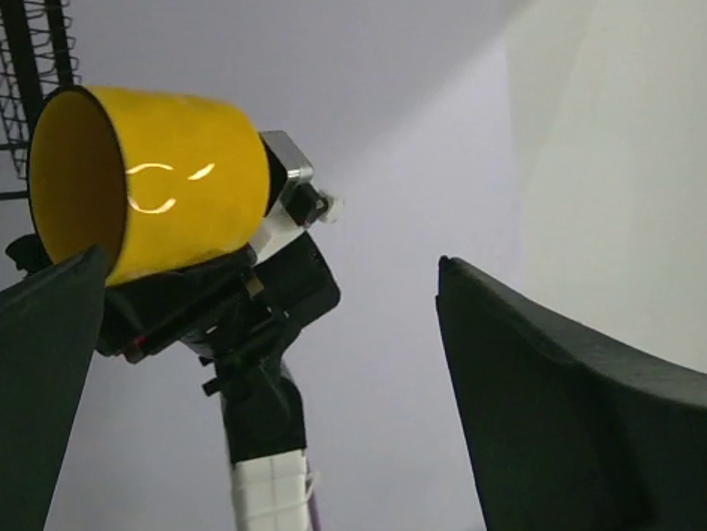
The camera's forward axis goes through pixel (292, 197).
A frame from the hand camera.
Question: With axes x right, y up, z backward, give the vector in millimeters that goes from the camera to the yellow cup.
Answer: (-55, 8, -233)

